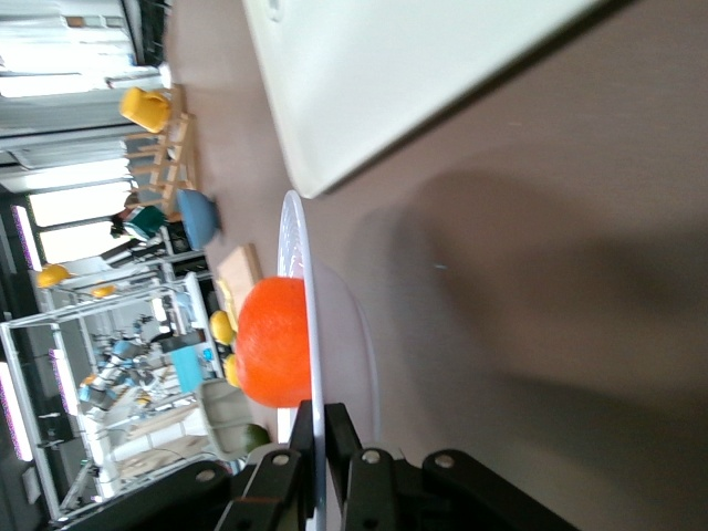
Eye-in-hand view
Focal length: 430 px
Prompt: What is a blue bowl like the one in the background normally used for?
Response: It is normally used for holding or serving food.

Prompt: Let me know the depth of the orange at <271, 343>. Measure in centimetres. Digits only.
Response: 20.5

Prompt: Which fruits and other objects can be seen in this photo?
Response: An orange, some yellow fruits, a pale plate-like dish, a white board-like object, a blue bowl, a yellow container, a wooden stand and a metal frame are in view.

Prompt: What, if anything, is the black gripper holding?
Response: It is holding the edge of a pale, round, plate-like dish.

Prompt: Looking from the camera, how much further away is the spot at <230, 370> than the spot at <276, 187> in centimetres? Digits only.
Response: 54.2

